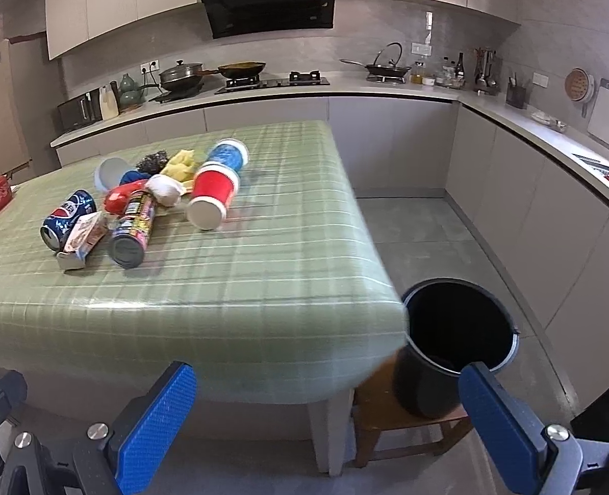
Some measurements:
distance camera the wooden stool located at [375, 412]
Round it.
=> ~60 cm
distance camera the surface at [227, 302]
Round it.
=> ~30 cm
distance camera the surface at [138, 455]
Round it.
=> ~7 cm
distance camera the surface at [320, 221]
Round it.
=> ~41 cm
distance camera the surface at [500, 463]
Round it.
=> ~6 cm
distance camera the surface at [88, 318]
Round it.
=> ~30 cm
